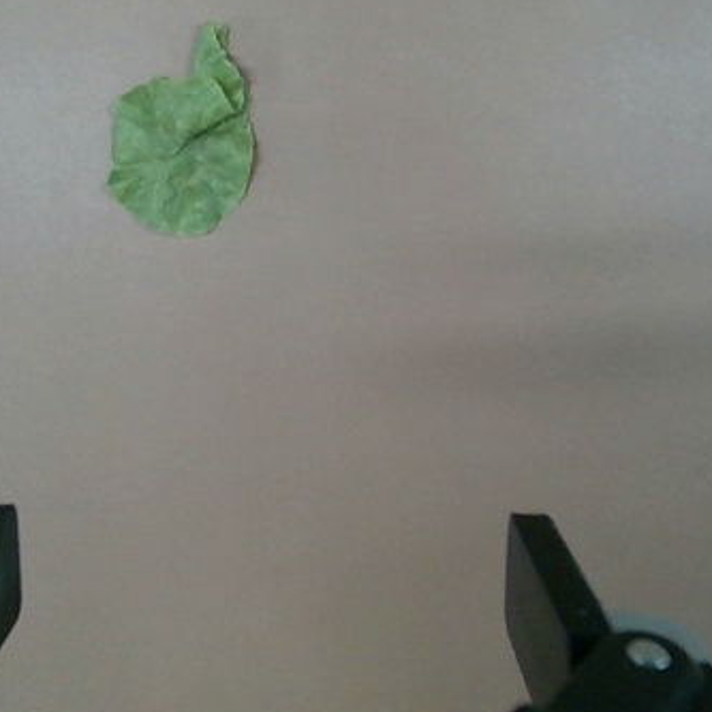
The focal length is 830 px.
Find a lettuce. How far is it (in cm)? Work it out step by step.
Position in the image: (184, 146)
Edge pixels: (112, 130), (253, 130)
Size in the image = 253 - 112 = 141 px
Actual size ≈ 10.0 cm
Depth = focal length × actual size / size in the image = 830 × 10.0 / 141 = 58.9 cm
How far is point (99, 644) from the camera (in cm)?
62.5
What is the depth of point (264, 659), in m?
0.628
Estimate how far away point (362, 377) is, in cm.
61.3
